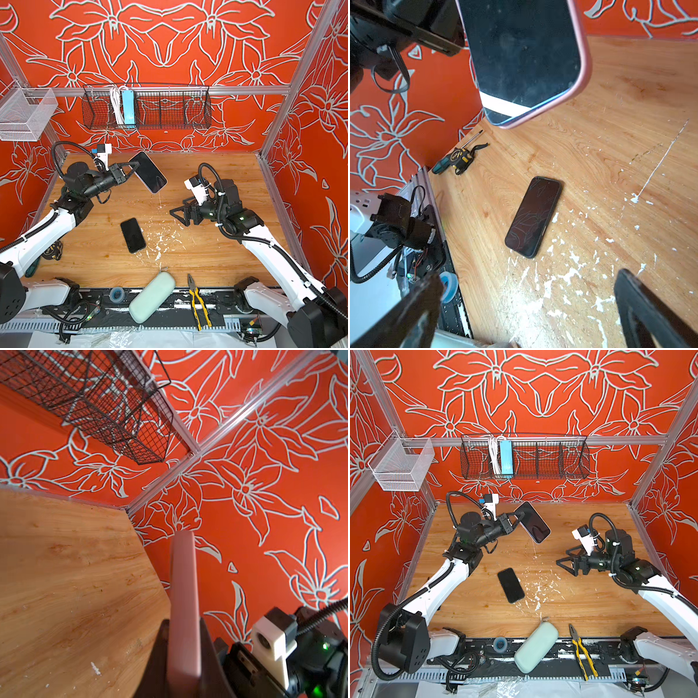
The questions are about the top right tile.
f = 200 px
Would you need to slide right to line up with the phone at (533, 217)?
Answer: yes
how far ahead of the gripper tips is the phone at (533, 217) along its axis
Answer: ~24.2 cm
